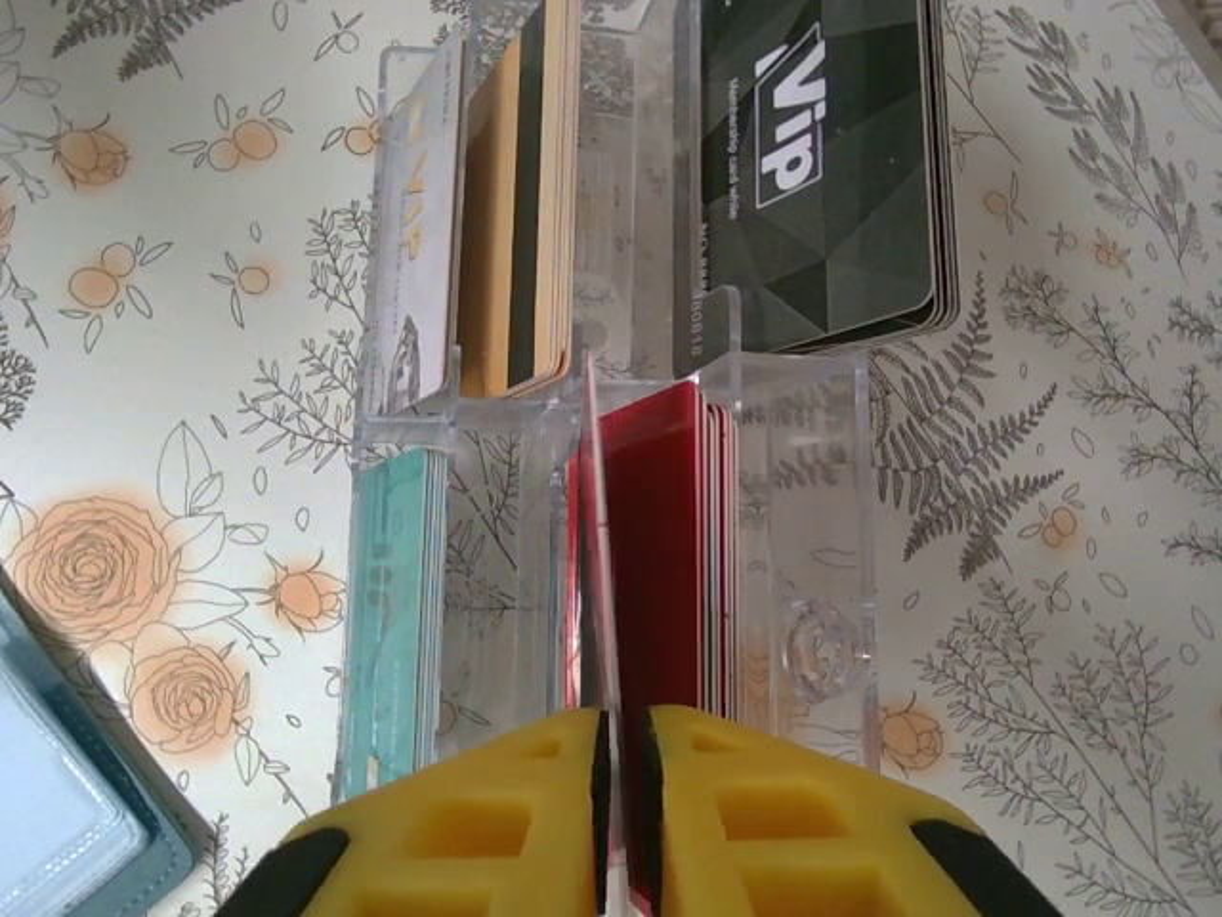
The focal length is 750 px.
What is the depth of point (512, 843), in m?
0.07
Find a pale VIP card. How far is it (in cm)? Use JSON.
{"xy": [413, 291], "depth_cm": 17.4}
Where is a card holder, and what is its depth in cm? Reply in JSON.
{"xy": [90, 841], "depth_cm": 17.5}
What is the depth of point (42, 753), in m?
0.17
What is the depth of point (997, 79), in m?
0.25
